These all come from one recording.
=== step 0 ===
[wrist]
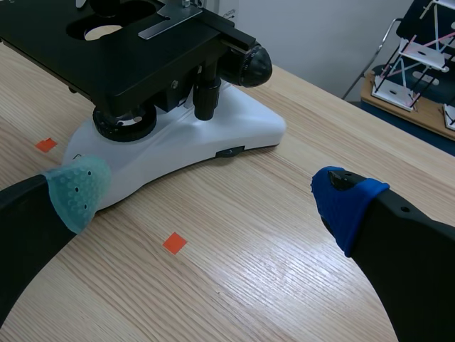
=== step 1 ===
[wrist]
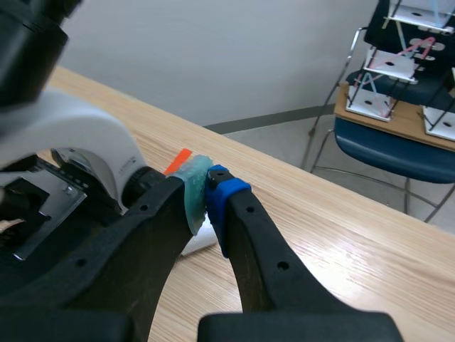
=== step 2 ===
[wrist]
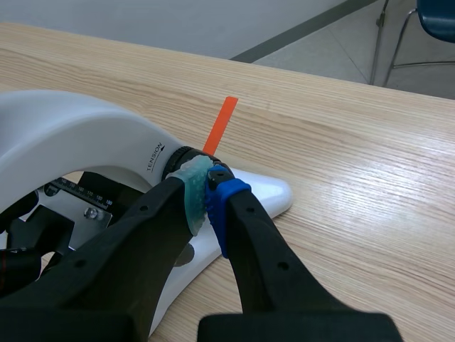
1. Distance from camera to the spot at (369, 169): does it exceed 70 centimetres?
no
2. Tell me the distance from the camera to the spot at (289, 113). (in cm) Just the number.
40.3
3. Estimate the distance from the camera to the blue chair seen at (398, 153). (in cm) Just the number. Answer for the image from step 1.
94.3
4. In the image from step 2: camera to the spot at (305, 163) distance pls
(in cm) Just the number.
37.3
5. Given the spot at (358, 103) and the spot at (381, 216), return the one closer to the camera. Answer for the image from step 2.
spot at (381, 216)
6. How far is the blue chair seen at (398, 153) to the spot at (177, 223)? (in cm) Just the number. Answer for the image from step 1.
102.7
